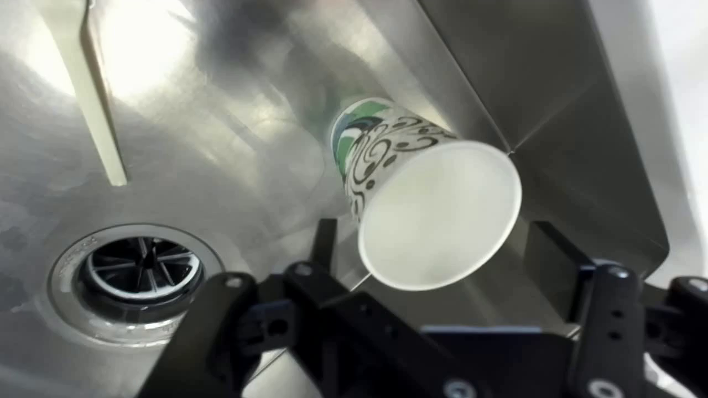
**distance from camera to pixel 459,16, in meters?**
0.241m.

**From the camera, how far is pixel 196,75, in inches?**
9.4in.

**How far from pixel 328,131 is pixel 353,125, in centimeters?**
3.2cm.

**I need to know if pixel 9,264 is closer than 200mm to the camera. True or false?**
False.

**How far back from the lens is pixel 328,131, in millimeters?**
282mm.

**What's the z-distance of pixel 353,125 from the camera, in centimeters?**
25.5cm.

